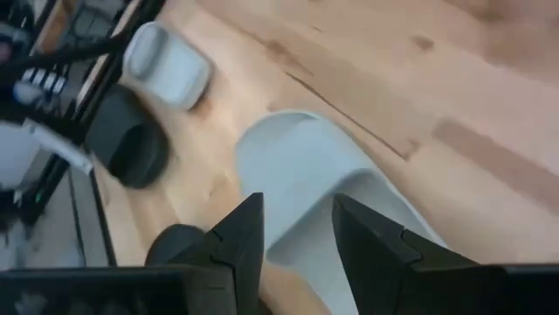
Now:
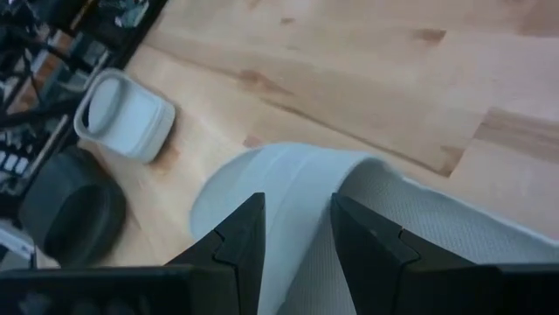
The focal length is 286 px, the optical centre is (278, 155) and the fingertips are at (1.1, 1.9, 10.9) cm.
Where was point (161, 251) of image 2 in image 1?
[200, 185]
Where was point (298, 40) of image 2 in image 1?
[322, 22]
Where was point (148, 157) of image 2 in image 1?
[188, 105]
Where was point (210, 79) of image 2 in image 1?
[241, 41]
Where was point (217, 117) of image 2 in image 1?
[246, 80]
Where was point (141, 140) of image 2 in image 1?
[181, 91]
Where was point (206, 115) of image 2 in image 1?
[238, 76]
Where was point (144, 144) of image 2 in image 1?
[184, 95]
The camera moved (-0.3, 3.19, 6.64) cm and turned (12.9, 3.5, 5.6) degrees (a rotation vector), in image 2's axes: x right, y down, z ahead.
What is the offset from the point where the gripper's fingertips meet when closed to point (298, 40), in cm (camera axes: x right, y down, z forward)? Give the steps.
Match in image 1: (322, 22)
Lens distortion: small
With the camera's turn undone = (322, 22) rotated by (-12.9, -3.5, -5.6) degrees = (293, 92)
Shift in y = 92 − 40 = 52 px
Pixels from centre = 92 − 155 = -63 px
Depth = (focal length × move down − pixels from centre × move ahead) / shift = (286 × 3.19 − (-63) × 6.64) / 52 = (912.34 − (-418.32)) / 52 = 1330.66 / 52 = 25.6 cm
Right of the camera = (x − centre x) × depth / focal length = (298 − 278) × 25.6 / 286 = 1.8 cm
Down from the camera = (y − centre y) × depth / focal length = (40 − 155) × 25.6 / 286 = -10.3 cm
Offset = (right, down, depth) − fingertips = (1.8, -10.3, 25.6) − (1.1, 1.9, 10.9) = (0.7, -12.2, 14.7) cm
Between the fingers? no
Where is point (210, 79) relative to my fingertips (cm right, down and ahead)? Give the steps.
Match in image 1: (241, 41)
Lens distortion: small
With the camera's turn undone = (241, 41) rotated by (-12.9, -3.5, -5.6) degrees = (218, 114)
Shift in y = 114 − 79 = 35 px
Pixels from centre = 114 − 155 = -41 px
Depth = (focal length × move down − pixels from centre × move ahead) / shift = (286 × 3.19 − (-41) × 6.64) / 35 = (912.34 − (-272.24)) / 35 = 1184.58 / 35 = 33.8 cm
Right of the camera ≈ -8.1 cm
Down from the camera ≈ -9.1 cm
Offset = (right, down, depth) − fingertips = (-8.1, -9.1, 33.8) − (1.1, 1.9, 10.9) = (-9.2, -11.0, 22.9) cm
Between the fingers? no
